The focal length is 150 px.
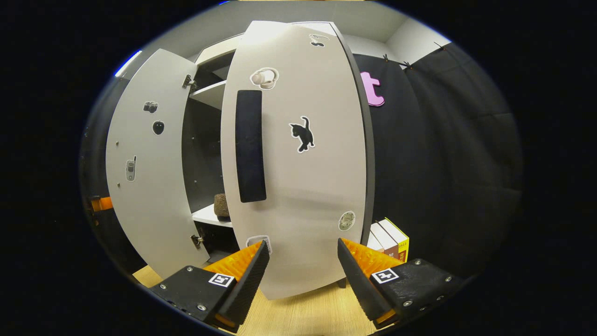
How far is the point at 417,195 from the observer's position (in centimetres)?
69.5

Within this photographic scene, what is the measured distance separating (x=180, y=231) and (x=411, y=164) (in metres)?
1.130

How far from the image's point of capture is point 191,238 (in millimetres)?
338

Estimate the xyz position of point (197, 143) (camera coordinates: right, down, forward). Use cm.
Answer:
(-36.1, -11.4, 42.8)

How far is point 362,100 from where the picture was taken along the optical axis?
282 millimetres

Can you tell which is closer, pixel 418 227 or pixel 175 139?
pixel 175 139

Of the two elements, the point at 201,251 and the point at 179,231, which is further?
the point at 201,251

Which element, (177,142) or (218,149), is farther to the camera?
(218,149)

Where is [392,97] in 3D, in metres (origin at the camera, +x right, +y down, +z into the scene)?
(0.602, -0.544, 0.708)

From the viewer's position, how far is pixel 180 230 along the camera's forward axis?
29.9 centimetres

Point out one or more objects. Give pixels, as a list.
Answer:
- dark handle (250, 145)

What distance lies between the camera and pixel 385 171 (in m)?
0.747

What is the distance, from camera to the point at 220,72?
0.440m

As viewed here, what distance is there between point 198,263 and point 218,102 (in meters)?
0.683

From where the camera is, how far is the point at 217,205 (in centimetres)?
35.2

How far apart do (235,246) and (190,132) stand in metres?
0.525

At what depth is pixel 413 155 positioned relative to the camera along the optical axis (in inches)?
27.60

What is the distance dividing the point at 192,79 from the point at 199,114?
0.164 metres
